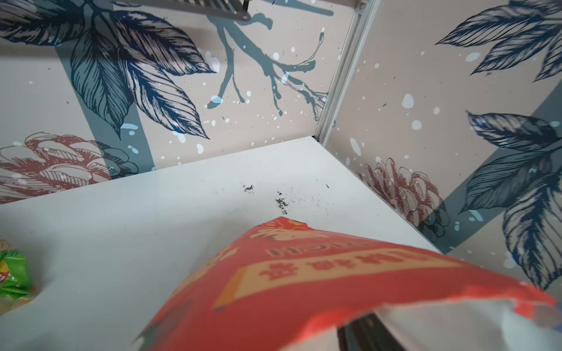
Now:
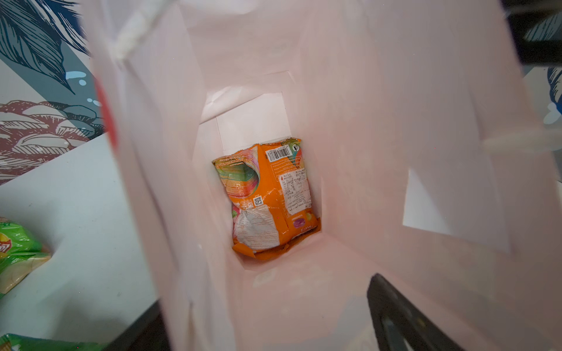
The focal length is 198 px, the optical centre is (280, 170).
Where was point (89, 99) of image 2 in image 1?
[129, 146]
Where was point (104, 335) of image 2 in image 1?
out of view
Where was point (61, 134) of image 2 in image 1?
[89, 168]
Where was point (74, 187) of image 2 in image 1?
[83, 223]
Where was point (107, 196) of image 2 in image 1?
[113, 240]
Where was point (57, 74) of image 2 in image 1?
[115, 123]
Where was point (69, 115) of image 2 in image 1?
[106, 154]
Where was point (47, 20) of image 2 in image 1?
[131, 88]
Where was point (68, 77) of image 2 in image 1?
[123, 127]
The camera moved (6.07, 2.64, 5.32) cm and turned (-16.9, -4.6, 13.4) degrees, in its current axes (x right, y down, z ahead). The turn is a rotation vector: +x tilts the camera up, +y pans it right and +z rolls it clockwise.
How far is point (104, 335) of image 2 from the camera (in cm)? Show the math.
Same point in image 1: out of view, so can't triangulate
Depth ≈ 24.6 cm
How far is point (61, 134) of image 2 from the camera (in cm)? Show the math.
Same point in image 1: (89, 168)
Lens distortion: small
Without the rotation = (89, 168) rotated by (16.9, 4.6, -13.4) degrees = (113, 152)
Shift in x = 113 − 61 = 52 px
Pixels from centre = 113 − 280 = -167 px
Depth = (focal length × move right − pixels from centre × move ahead) ÷ shift = (198 × 6.07 − (-167) × 5.32) ÷ 52 = (1201.86 − (-888.44)) ÷ 52 = 2090.3 ÷ 52 = 40.2 cm
